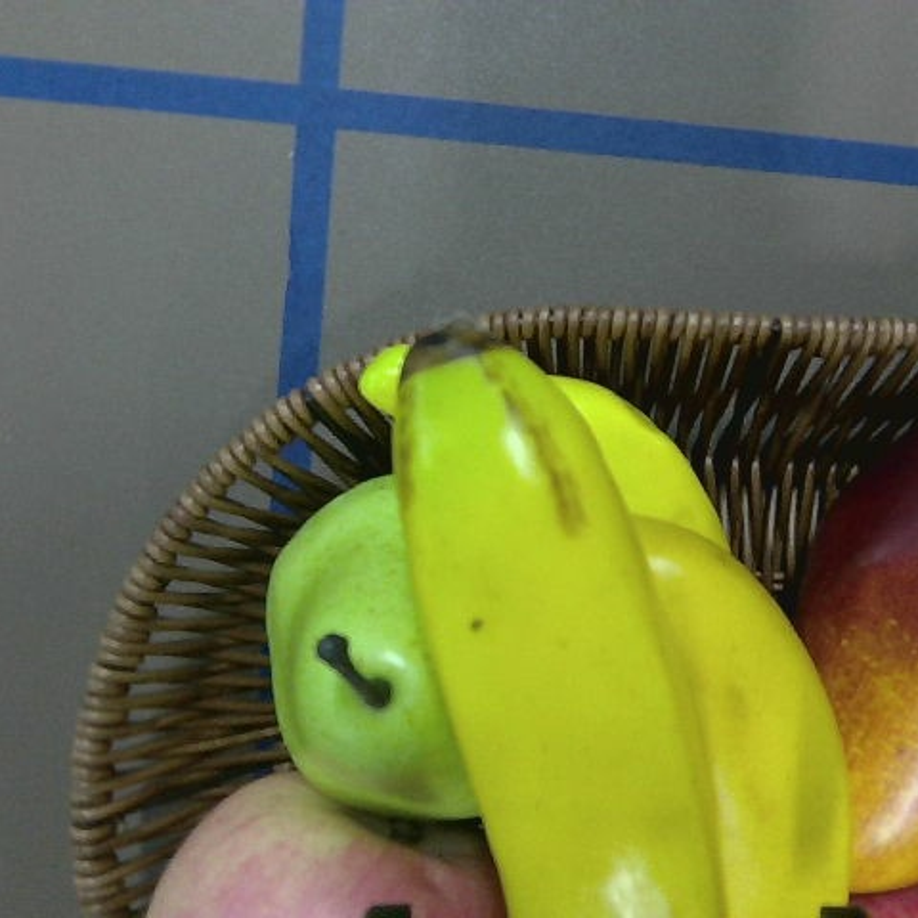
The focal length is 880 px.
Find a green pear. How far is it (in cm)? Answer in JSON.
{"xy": [358, 702], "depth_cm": 14.8}
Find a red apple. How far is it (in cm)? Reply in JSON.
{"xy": [274, 852], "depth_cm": 17.0}
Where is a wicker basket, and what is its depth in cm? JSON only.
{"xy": [775, 406], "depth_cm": 21.4}
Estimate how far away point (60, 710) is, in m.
0.24
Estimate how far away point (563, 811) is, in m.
0.12
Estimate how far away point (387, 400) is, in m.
0.18
